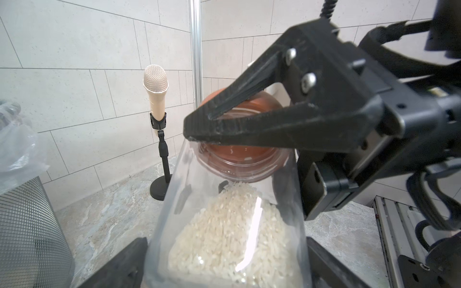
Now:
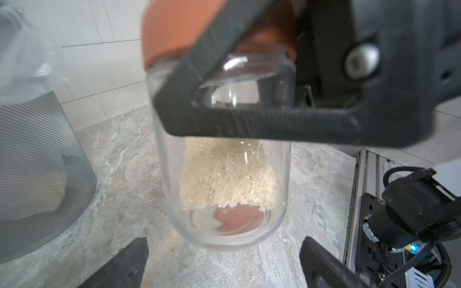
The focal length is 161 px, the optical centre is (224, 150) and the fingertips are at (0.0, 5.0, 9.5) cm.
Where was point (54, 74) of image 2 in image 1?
[30, 165]
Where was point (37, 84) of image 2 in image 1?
[9, 178]
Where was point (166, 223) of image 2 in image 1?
out of view
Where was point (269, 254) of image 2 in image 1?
out of view
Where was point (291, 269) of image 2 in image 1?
out of view
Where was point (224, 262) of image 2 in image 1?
out of view
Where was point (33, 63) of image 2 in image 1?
[12, 156]
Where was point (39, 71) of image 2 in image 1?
[14, 165]
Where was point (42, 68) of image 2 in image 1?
[19, 161]
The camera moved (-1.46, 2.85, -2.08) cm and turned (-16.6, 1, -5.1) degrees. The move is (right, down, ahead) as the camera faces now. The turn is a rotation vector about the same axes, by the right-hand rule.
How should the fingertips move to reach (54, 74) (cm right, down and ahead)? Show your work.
Match in image 1: (30, 165)
Lens distortion: small
With the camera's turn undone = (30, 165) rotated by (16.6, -1, 5.1) degrees = (18, 99)
Shift in x = 18 - 54 = -36 px
Pixels from centre = 18 - 224 = -206 px
Depth = (focal length × move right - pixels from centre × move ahead) / shift = (161 × (-1.46) - (-206) × (-2.08)) / (-36) = (-235.06 - 428.48) / (-36) = -663.54 / (-36) = 18.4 cm
Right of the camera ≈ -19.4 cm
Down from the camera ≈ -8.3 cm
From the fingertips = (right, down, depth) - fingertips = (-19.4, -8.3, 18.4) - (0.0, 5.0, 9.5) = (-19.4, -13.3, 8.9) cm
Would closing now pinch that exact spot? no
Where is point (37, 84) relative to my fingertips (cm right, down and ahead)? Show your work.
Match in image 1: (9, 178)
Lens distortion: small
With the camera's turn undone = (9, 178) rotated by (16.6, -1, 5.1) degrees = (-1, 111)
Shift in x = -1 - 37 = -38 px
Pixels from centre = -1 - 224 = -225 px
Depth = (focal length × move right - pixels from centre × move ahead) / shift = (161 × (-1.46) - (-225) × (-2.08)) / (-38) = (-235.06 - 468) / (-38) = -703.06 / (-38) = 18.5 cm
Right of the camera ≈ -21.4 cm
Down from the camera ≈ -7.3 cm
From the fingertips = (right, down, depth) - fingertips = (-21.4, -7.3, 18.5) - (0.0, 5.0, 9.5) = (-21.4, -12.3, 9.0) cm
Would closing now pinch that exact spot? no
